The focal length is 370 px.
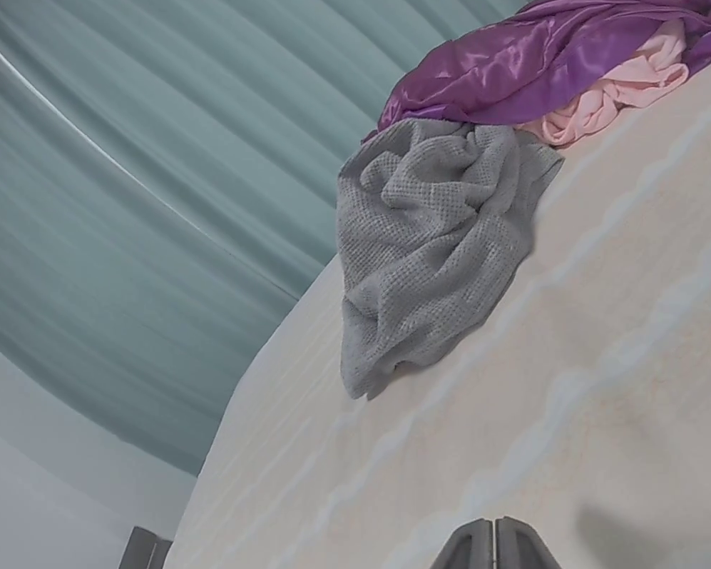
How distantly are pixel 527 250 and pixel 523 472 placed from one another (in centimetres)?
14.4

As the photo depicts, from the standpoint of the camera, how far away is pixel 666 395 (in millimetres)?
83

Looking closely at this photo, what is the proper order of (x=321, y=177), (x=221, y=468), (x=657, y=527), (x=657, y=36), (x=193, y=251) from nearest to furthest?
(x=657, y=527) < (x=657, y=36) < (x=221, y=468) < (x=321, y=177) < (x=193, y=251)

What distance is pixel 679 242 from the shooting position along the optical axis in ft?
0.370

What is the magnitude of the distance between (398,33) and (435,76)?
1.194 meters

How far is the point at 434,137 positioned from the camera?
0.254m

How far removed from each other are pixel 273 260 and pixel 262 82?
2.305 ft

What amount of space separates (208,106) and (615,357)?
5.335 ft

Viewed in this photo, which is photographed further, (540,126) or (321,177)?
(321,177)

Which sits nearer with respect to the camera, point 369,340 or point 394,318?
point 394,318

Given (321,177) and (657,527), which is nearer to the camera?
(657,527)

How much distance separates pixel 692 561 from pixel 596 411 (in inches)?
2.38

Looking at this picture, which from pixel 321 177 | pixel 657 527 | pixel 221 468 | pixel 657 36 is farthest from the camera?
pixel 321 177

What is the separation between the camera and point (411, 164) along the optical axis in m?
0.219

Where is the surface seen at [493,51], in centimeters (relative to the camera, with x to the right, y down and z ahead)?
(10.0, -20.0, 27.4)

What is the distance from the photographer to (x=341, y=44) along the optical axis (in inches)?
50.28

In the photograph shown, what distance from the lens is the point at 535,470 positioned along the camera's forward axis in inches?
4.38

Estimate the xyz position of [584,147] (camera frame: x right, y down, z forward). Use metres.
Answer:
(0.168, -0.113, 0.243)

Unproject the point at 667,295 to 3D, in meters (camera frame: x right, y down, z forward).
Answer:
(0.113, 0.001, 0.104)

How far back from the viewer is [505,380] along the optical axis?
0.518ft

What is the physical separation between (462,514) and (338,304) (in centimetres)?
51.9

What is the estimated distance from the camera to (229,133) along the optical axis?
4.750 feet

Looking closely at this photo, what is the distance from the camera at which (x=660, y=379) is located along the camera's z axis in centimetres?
8.8
